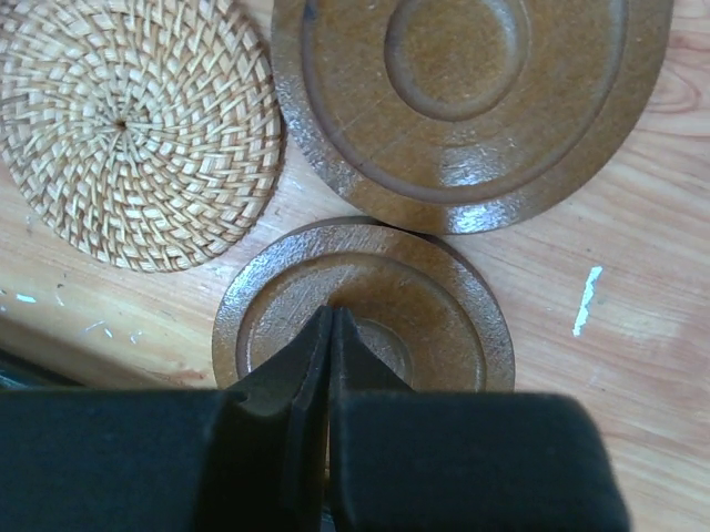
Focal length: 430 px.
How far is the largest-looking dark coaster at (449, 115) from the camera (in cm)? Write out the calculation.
Physical size ~ 10.3 cm
Opposite edges: (285, 116), (638, 116)
Apparent size = 638 - 285 = 353 px
Distance from the camera = focal length * physical size / apparent size = 430 * 10.3 / 353 = 12.5 cm
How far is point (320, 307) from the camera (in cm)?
14.5
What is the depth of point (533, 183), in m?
0.129
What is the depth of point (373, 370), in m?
0.090
